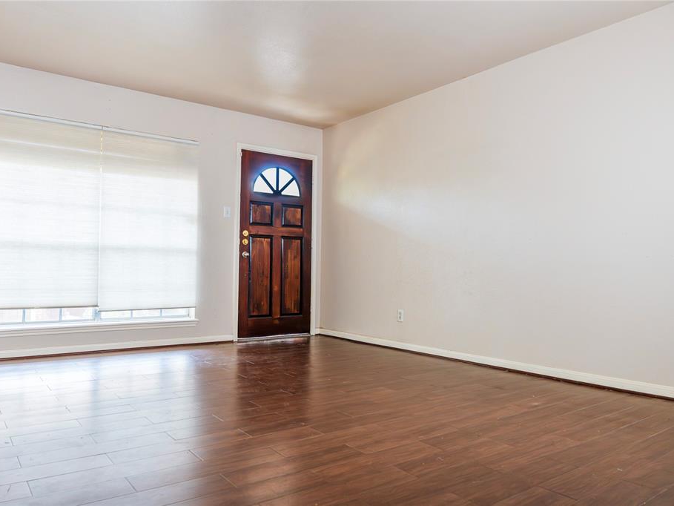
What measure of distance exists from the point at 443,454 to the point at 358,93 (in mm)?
3640

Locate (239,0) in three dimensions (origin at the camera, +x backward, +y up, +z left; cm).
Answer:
(-313, 160, 62)

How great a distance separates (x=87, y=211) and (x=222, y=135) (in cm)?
163

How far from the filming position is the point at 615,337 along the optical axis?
3.39 metres

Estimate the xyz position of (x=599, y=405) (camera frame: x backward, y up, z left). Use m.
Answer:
(-2.96, -0.90, -1.54)

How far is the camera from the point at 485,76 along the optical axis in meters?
4.29

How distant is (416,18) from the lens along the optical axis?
11.0ft

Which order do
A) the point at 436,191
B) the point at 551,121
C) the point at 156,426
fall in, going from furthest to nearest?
the point at 436,191
the point at 551,121
the point at 156,426

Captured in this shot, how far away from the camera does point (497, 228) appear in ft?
13.7

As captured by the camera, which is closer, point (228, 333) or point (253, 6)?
point (253, 6)

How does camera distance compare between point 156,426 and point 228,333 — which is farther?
point 228,333

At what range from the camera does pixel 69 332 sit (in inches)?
173

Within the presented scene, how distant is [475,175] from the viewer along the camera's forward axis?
14.3ft

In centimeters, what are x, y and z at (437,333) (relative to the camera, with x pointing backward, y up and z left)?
(-463, -75, -93)

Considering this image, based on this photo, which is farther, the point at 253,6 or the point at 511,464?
the point at 253,6

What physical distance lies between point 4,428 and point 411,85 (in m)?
4.03

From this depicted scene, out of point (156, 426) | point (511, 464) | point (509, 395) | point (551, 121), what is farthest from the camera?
point (551, 121)

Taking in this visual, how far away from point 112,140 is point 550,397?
426 centimetres

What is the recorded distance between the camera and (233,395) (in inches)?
120

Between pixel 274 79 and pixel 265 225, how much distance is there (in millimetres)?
1749

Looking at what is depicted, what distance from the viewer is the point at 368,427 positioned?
2448 millimetres

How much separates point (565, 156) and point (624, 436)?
209 centimetres

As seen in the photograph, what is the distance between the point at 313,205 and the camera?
6.06m
